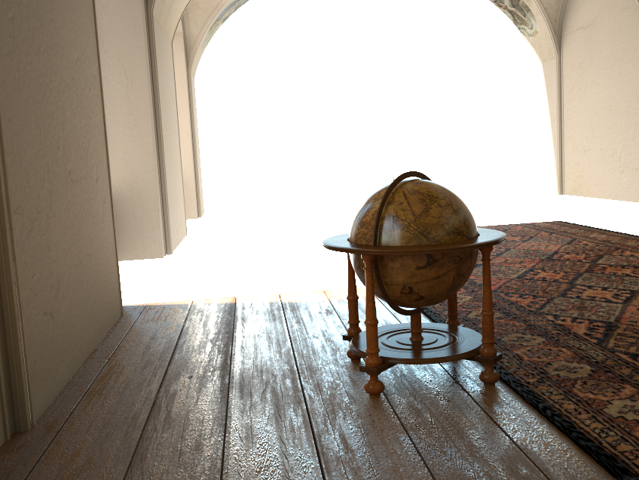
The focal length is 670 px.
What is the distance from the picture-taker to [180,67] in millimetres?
18731

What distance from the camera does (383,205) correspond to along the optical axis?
4.39 meters

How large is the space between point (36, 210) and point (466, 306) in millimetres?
4070

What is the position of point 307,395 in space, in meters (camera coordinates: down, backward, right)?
(1.04, -4.48, -0.08)

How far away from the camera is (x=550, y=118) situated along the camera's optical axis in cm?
2106

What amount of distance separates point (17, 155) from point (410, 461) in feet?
9.96

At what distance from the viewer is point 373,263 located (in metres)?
4.35

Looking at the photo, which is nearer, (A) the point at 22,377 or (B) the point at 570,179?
(A) the point at 22,377

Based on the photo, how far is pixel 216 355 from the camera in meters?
5.51

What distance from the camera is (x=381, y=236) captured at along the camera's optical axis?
435 cm

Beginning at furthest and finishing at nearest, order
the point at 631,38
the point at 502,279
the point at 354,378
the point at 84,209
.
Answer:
the point at 631,38, the point at 502,279, the point at 84,209, the point at 354,378

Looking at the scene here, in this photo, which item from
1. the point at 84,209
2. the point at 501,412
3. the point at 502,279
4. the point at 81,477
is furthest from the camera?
the point at 502,279

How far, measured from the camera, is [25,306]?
13.9 feet

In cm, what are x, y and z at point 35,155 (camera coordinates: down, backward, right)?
(-59, -462, -197)

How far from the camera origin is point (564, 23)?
1986cm

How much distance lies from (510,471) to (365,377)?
5.31ft

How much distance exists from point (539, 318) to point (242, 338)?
106 inches

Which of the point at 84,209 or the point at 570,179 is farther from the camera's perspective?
the point at 570,179

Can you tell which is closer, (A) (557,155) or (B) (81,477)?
(B) (81,477)

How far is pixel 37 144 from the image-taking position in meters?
4.68

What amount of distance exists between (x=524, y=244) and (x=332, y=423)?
733 cm

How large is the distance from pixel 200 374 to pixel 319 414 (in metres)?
1.27

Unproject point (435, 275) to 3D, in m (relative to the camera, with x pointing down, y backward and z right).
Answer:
(0.23, -4.33, 0.75)
